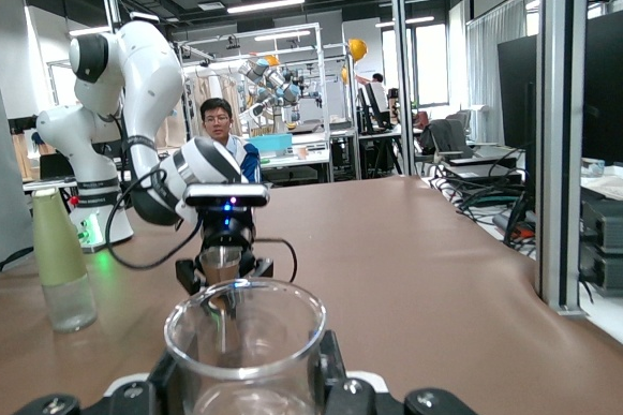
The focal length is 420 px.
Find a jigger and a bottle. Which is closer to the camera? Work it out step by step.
Jigger: pixel (222, 260), depth ~ 48.4 cm
Bottle: pixel (56, 260), depth ~ 65.7 cm
Compare the depths: 48.4 < 65.7
Closer: jigger
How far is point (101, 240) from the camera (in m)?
1.140
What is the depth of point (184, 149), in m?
0.601
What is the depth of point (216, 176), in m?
0.582
